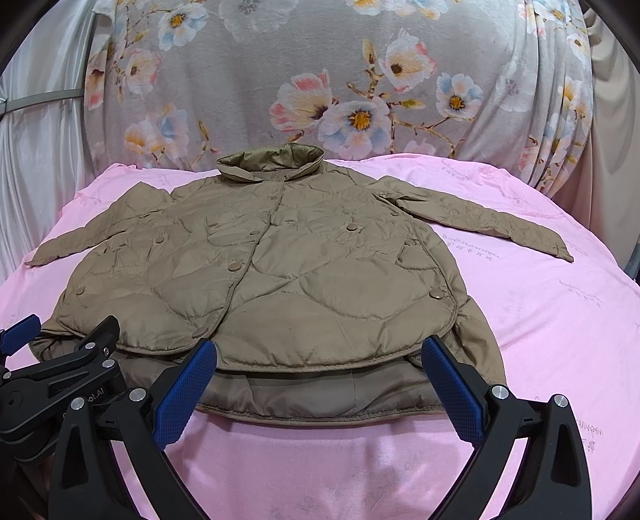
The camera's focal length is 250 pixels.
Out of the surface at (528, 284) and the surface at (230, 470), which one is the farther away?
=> The surface at (528, 284).
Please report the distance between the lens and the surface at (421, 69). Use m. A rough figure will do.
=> 0.52 meters.
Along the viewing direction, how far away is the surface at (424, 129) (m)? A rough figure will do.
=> 0.67 meters.
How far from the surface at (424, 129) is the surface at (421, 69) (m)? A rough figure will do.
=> 0.20 meters.
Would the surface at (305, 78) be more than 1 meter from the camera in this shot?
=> No.
